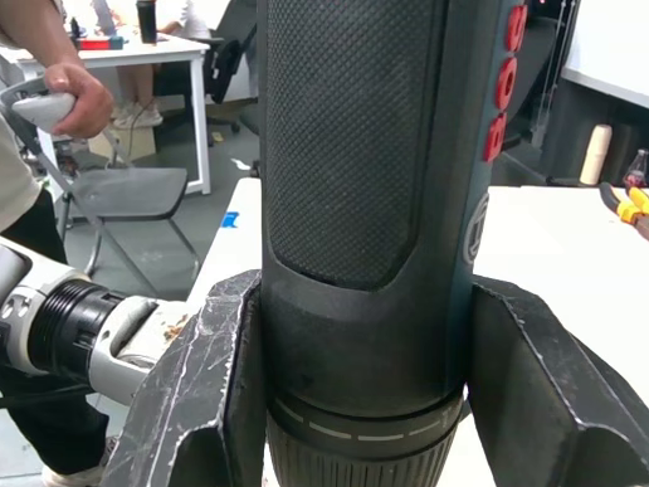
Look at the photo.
The camera is separated from the point at column 347, row 217 by 68 mm.
Seen from the camera, the point at column 517, row 414 lies at a depth of 69 mm.
The point at column 162, row 322 lies at roughly 279 mm from the camera.
